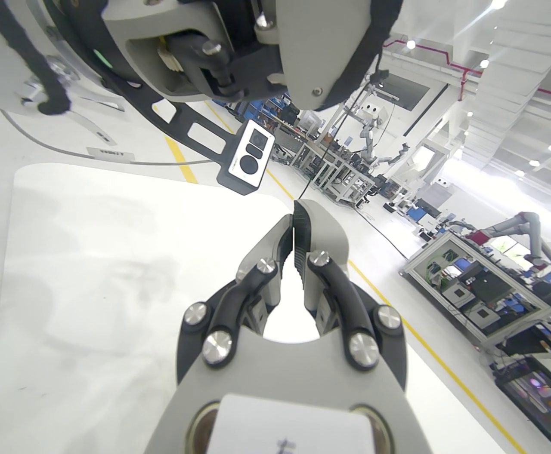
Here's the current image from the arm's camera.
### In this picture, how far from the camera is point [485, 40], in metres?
3.487 m

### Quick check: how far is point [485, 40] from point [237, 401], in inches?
232.0 in

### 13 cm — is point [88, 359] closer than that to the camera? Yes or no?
No

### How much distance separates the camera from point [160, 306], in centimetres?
24.4 cm

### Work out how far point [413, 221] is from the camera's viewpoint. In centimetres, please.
596.3 cm

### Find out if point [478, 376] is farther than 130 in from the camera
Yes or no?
No

